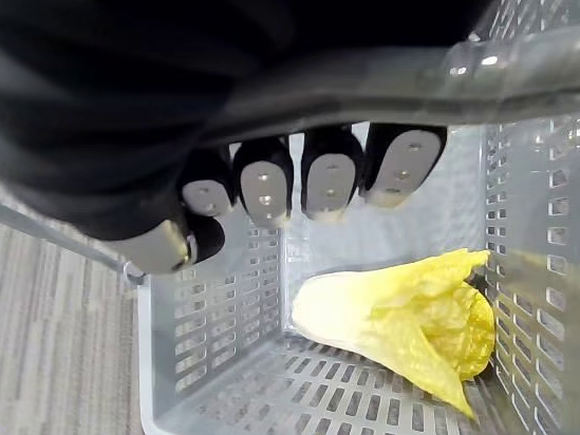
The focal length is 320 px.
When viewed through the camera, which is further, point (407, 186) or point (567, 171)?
point (567, 171)

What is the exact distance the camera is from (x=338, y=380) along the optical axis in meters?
0.265

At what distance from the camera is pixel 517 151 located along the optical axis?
201mm

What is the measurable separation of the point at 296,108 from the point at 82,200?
0.047 metres

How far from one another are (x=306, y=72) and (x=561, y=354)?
159mm

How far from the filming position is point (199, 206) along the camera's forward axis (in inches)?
3.69

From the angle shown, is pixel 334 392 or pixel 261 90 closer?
pixel 261 90

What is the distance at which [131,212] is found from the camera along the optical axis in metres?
0.070

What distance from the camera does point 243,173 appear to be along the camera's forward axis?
8.5cm

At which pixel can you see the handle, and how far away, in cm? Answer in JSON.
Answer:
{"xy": [529, 58], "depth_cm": 5.4}

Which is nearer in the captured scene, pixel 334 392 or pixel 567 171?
pixel 567 171

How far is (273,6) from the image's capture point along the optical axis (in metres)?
0.048

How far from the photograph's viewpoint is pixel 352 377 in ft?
0.876

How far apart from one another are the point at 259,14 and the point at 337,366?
0.290 metres

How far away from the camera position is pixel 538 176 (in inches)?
6.68

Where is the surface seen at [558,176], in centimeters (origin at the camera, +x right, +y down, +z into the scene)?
(11.7, -1.8, 14.8)

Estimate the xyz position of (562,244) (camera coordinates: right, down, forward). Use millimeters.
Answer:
(115, 12, 142)

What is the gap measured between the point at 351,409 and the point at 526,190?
0.183m
